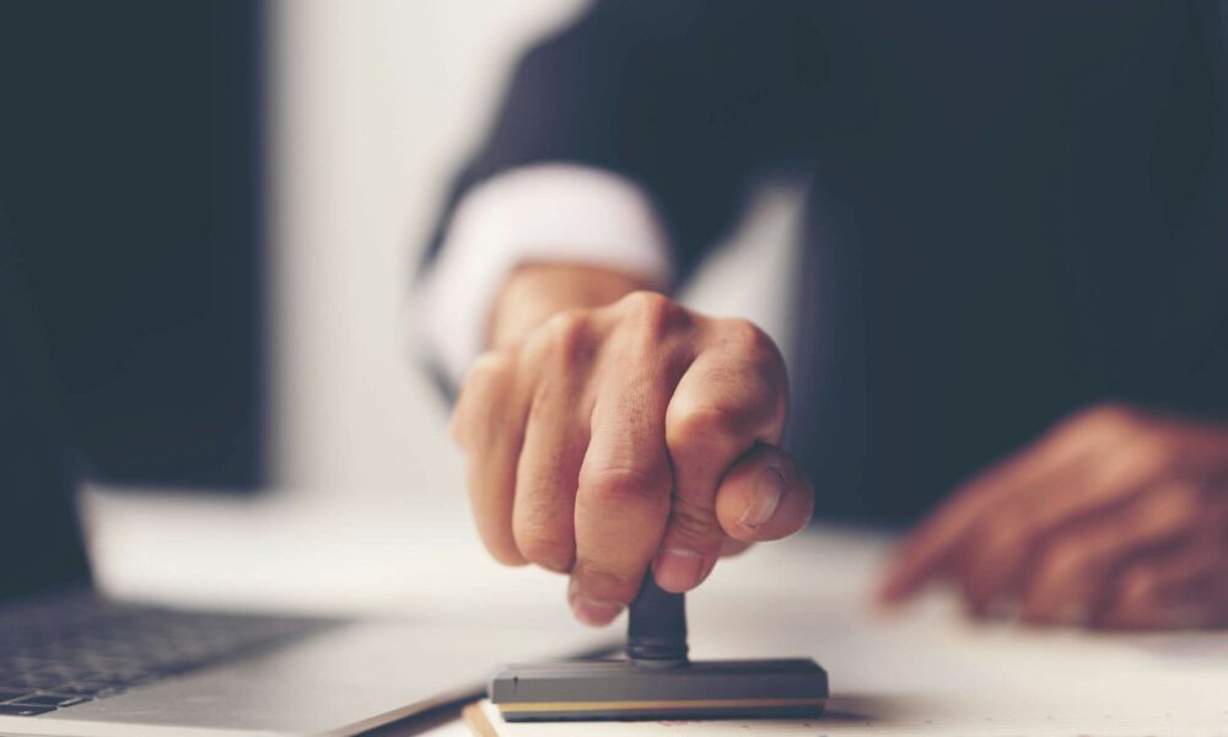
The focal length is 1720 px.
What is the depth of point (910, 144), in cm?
71.1
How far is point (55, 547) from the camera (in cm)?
44.5
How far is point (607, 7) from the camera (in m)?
0.643
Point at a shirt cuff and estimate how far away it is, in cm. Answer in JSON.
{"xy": [531, 237], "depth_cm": 55.1}
